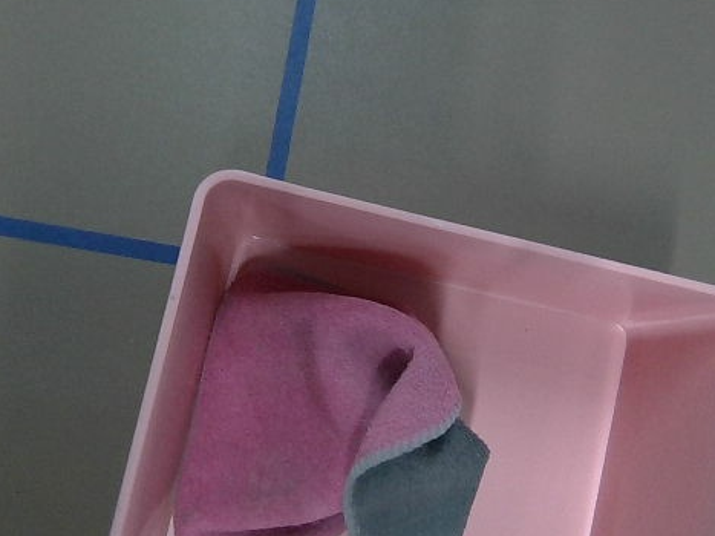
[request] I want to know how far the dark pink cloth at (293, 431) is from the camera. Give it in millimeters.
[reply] 342
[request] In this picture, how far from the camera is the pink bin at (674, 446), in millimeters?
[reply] 337
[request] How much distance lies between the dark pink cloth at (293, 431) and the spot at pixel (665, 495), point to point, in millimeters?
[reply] 181
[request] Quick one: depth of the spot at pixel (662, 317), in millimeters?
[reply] 355
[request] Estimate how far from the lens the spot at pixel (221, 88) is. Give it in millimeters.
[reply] 387
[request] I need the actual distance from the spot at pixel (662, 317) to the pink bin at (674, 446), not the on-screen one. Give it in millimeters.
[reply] 64
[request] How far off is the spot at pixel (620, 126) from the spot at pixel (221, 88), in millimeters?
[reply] 225
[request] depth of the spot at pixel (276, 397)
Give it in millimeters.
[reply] 345
